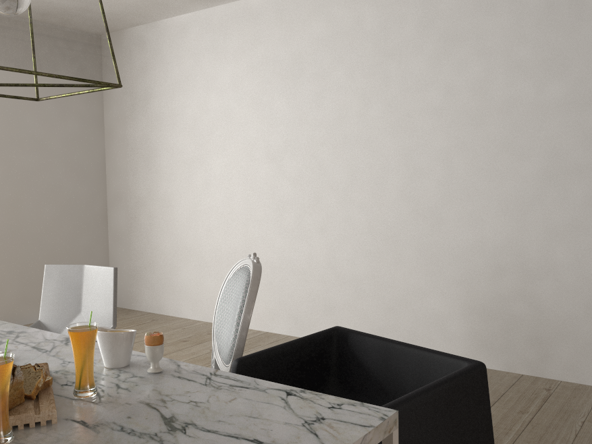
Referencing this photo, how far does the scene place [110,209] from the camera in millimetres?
5235

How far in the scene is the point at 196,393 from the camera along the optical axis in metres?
1.38

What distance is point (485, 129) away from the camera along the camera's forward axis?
3330 millimetres

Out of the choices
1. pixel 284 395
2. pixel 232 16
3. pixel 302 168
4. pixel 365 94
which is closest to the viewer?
pixel 284 395

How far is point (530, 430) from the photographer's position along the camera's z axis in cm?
255

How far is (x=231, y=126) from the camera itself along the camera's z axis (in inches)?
173

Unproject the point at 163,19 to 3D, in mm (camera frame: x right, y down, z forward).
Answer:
(-1049, -1599, 4709)

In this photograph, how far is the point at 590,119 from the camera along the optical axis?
303 centimetres

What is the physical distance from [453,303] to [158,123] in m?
2.74

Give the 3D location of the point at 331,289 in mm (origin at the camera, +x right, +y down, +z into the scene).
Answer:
(232, 445, 3972)

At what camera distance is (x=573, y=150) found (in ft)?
10.1

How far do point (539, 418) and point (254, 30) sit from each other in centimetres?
303

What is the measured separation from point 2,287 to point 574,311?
3.91 meters

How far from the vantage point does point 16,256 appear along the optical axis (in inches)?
180

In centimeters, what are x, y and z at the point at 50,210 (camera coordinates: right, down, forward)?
(-198, -10, 480)

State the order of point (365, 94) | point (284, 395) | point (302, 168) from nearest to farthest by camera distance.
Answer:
point (284, 395), point (365, 94), point (302, 168)

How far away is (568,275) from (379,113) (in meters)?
1.42

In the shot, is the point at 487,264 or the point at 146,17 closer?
the point at 487,264

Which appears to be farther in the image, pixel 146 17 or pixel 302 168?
pixel 146 17

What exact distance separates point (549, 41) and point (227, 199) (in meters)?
2.38

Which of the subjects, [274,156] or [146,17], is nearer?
[274,156]

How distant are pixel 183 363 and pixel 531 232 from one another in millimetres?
2270

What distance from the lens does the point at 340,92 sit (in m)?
3.84
